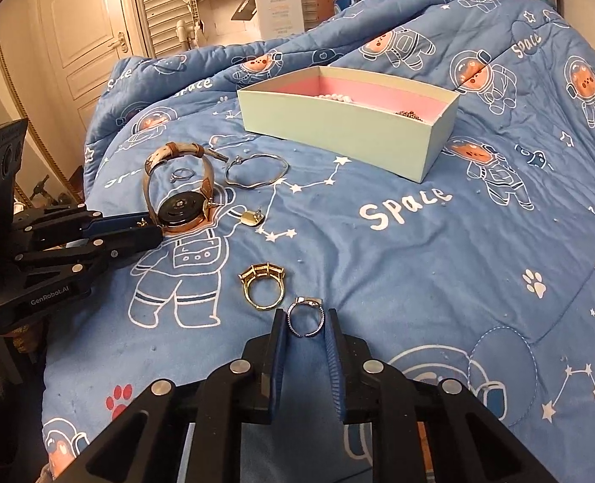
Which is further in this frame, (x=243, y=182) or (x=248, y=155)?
(x=248, y=155)

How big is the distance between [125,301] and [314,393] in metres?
0.115

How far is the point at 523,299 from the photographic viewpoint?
0.107 m

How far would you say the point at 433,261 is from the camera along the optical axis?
13.1cm

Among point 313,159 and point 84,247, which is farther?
point 313,159

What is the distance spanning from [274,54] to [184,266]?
37.4 cm

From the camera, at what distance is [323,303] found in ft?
0.402

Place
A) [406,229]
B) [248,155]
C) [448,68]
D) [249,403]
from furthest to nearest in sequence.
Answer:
[448,68], [248,155], [406,229], [249,403]

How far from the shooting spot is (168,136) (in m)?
0.277

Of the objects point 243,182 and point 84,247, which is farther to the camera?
point 243,182

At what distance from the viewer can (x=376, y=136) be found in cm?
17.6

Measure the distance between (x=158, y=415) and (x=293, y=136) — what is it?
233 millimetres

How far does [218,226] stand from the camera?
0.543 feet

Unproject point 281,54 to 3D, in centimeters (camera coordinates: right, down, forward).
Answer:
(-2.7, -29.8, 33.7)

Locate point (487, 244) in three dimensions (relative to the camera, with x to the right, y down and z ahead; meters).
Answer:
(0.122, 0.001, 0.135)

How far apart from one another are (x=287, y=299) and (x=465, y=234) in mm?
118

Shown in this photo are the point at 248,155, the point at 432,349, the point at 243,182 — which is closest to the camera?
the point at 432,349

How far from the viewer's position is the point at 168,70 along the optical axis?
320mm

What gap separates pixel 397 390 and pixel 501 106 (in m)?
0.365

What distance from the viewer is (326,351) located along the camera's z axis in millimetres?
105

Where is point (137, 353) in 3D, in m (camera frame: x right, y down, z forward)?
(-0.080, 0.055, 0.104)

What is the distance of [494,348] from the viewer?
95 mm

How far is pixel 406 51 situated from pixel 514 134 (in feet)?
0.607
